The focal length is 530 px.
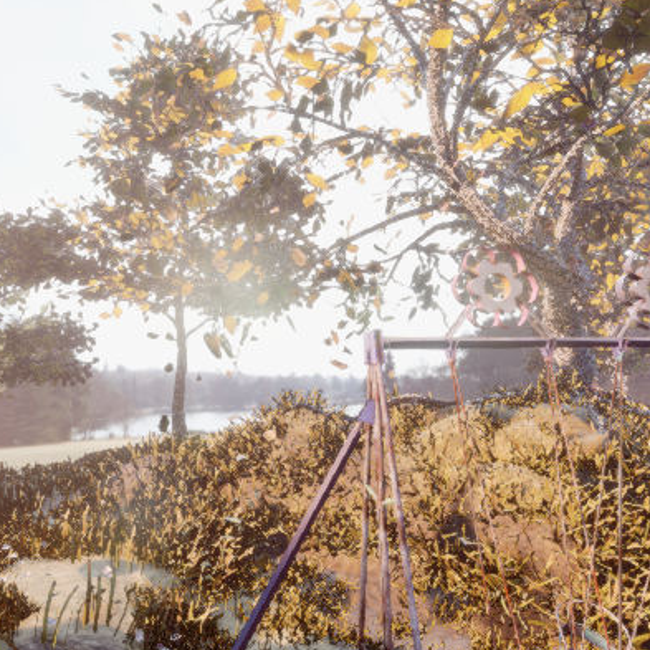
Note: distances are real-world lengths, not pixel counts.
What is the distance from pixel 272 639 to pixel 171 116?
123ft

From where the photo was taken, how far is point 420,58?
813 inches

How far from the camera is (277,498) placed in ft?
63.1

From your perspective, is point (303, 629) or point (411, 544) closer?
point (303, 629)

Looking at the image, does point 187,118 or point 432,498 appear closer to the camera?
point 432,498

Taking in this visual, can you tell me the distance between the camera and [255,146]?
14393 mm

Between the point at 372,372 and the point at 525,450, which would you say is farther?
the point at 525,450

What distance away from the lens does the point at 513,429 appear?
62.2 ft

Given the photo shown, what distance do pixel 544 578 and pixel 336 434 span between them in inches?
376

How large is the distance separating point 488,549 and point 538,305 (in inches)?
1845

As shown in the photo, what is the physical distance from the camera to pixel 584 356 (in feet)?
84.3

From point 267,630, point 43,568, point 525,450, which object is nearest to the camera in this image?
point 267,630

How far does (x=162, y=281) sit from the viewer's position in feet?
119

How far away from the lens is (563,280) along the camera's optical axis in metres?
21.8

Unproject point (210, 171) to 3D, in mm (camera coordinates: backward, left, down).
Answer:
(-36579, 8193, -10817)

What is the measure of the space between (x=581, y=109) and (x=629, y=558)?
43.0ft

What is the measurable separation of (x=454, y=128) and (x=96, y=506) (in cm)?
1918

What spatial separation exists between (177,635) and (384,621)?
5.87 m

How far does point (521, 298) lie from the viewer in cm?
5825

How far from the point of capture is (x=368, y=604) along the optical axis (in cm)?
1460

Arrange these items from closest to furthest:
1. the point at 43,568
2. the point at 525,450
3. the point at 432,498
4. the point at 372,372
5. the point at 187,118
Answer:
the point at 372,372, the point at 43,568, the point at 432,498, the point at 525,450, the point at 187,118

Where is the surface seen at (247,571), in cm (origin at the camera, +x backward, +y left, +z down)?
(-1564, 240, 737)

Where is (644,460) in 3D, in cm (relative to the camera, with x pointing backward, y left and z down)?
(-1524, -843, 364)
